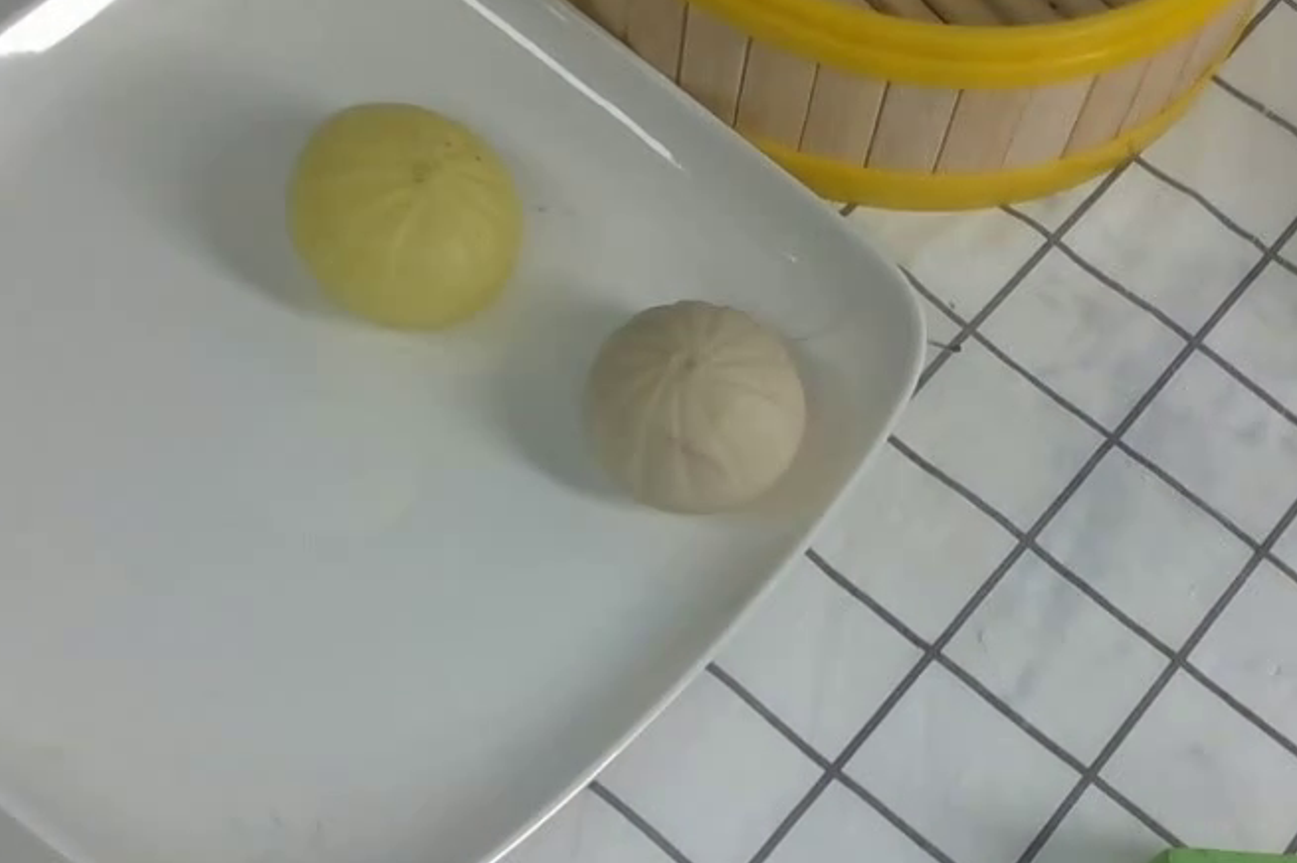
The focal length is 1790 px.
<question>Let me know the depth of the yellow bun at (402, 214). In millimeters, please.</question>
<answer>415 millimeters or so.</answer>
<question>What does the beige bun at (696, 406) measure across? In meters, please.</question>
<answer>I'd say 0.051 meters.</answer>
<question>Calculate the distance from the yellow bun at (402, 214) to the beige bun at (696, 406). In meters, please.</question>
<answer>It's about 0.082 meters.</answer>
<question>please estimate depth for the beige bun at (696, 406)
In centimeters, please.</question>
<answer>Estimated at 40.6 centimeters.</answer>
